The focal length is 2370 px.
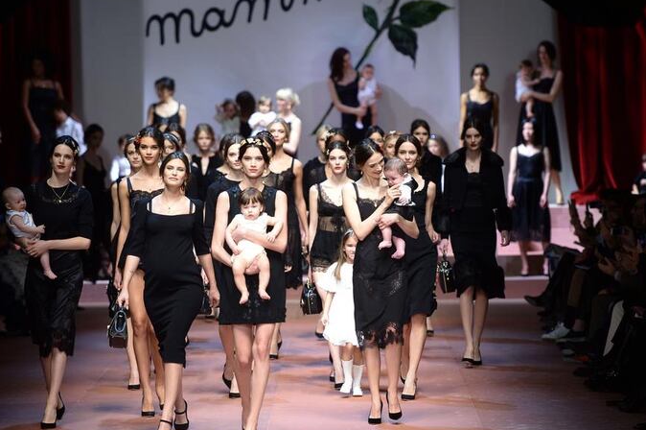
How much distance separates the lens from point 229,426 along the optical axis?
11686 mm

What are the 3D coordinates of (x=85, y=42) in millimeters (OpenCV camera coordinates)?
(-2784, -2019, 27828)

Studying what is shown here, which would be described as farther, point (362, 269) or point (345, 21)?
point (345, 21)

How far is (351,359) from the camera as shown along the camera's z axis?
13.2m

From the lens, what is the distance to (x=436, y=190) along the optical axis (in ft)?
51.7

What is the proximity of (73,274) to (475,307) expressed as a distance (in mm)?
3686

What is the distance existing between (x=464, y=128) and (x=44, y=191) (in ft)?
12.7

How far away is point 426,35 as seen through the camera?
2742 centimetres

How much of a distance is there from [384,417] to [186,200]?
1.63 meters

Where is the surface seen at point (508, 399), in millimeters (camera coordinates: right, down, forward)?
(1005, 1000, 12854)

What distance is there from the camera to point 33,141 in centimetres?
2537

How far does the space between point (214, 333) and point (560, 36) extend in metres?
11.3

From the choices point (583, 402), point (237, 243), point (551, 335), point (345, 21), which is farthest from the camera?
point (345, 21)

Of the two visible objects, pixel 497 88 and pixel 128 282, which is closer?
pixel 128 282

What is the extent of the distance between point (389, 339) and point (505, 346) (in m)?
4.63

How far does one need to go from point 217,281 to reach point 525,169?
1229 cm

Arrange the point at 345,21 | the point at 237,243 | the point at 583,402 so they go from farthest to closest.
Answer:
the point at 345,21 → the point at 583,402 → the point at 237,243

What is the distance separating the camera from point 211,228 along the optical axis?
11545mm

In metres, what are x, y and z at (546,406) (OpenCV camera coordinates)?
(1.18, 1.01, 12.53)

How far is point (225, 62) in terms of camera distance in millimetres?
27701

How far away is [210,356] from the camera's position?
15.8 meters

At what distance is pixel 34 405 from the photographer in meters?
13.0

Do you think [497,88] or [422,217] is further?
[497,88]
